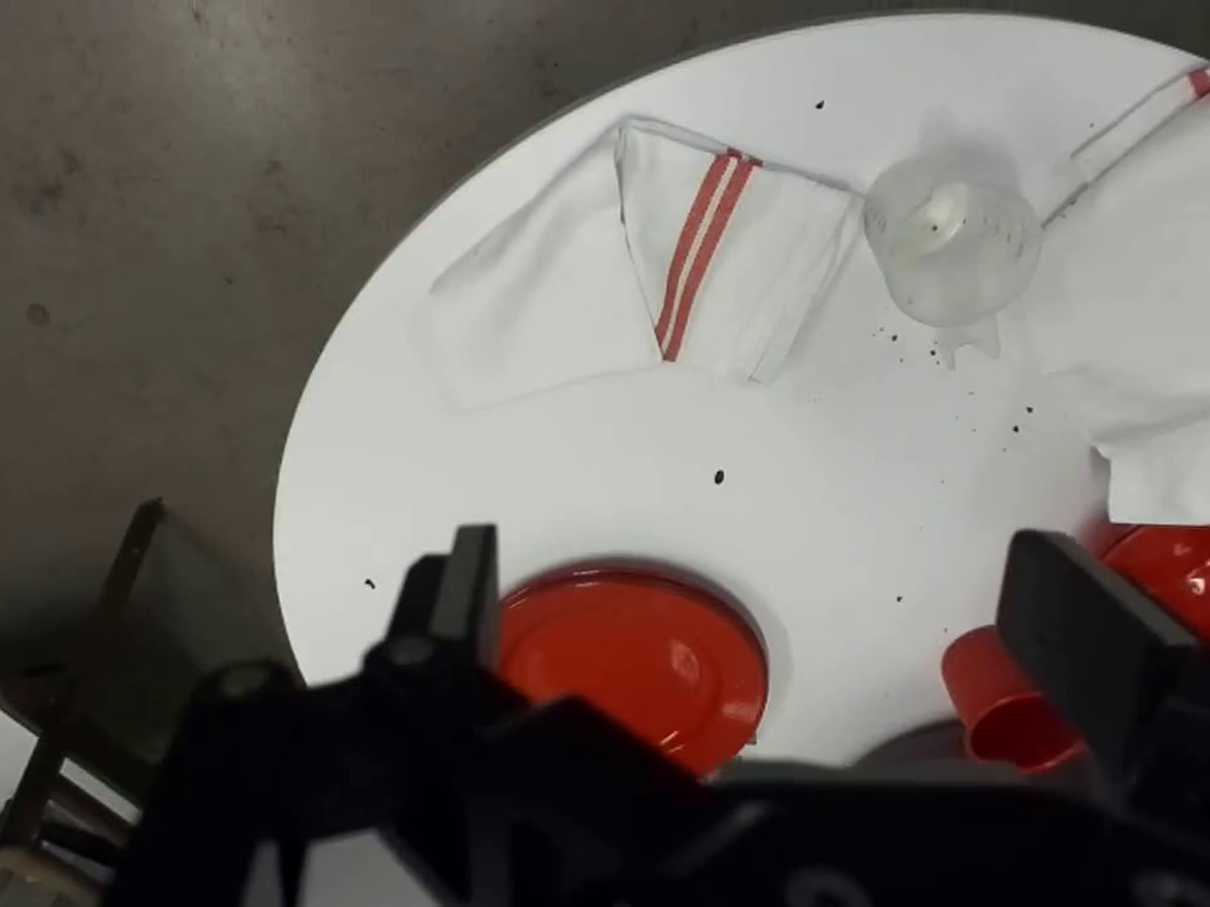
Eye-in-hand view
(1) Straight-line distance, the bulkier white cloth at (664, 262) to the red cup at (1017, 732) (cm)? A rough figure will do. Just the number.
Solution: 46
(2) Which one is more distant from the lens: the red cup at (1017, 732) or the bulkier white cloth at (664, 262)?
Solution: red cup
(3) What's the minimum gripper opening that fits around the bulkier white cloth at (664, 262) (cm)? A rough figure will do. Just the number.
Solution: 16
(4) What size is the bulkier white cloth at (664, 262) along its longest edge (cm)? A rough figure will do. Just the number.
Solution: 26
